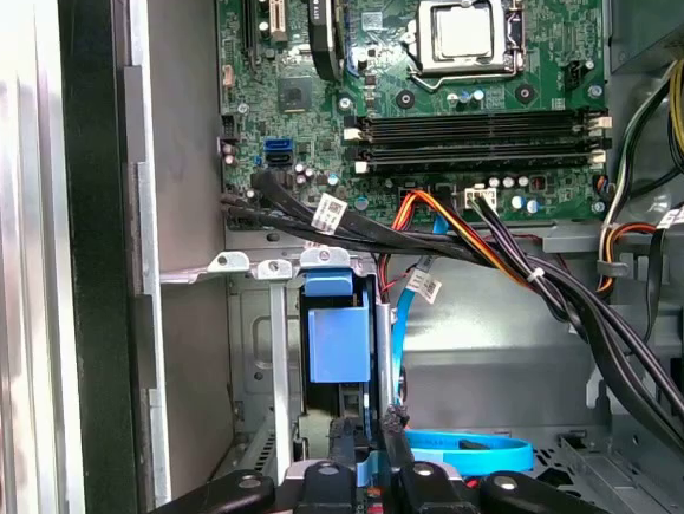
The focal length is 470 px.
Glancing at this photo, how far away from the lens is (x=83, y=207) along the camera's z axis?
15.0 centimetres

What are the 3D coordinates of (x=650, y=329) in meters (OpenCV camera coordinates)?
(0.150, 0.035, 0.226)

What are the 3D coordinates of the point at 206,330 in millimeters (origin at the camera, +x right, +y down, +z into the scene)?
(-80, 43, 275)

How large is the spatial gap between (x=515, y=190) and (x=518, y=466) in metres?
0.177

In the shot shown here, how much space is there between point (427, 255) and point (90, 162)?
0.168m

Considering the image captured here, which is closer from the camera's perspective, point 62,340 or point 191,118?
point 191,118

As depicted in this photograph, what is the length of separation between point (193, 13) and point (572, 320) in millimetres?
265

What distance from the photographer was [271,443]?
0.973 feet

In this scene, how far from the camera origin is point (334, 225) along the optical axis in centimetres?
23.7

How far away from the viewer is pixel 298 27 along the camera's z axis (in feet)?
0.983

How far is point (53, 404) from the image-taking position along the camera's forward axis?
33.6 cm

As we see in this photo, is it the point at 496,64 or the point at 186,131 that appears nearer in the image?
the point at 186,131

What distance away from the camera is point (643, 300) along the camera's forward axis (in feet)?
0.858

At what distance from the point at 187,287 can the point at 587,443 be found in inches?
10.88

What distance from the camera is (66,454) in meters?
0.338

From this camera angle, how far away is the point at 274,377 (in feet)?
0.559

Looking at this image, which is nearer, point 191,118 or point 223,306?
point 191,118

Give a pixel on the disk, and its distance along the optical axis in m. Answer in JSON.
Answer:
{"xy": [339, 346], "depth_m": 0.165}
